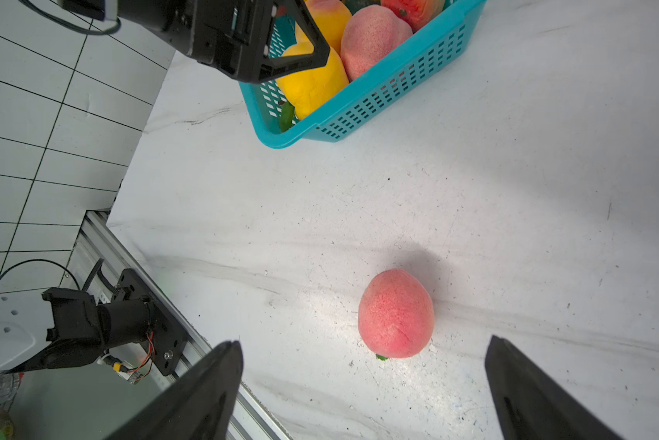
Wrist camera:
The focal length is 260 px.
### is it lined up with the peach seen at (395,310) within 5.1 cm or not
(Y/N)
N

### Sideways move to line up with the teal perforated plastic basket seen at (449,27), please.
right by 6.6 cm

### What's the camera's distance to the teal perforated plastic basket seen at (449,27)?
about 19.9 cm

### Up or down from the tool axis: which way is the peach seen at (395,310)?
down

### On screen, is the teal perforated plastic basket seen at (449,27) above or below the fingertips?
above

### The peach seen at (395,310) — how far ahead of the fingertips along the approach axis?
about 10.1 cm

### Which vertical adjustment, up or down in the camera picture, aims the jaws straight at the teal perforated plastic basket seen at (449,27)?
up

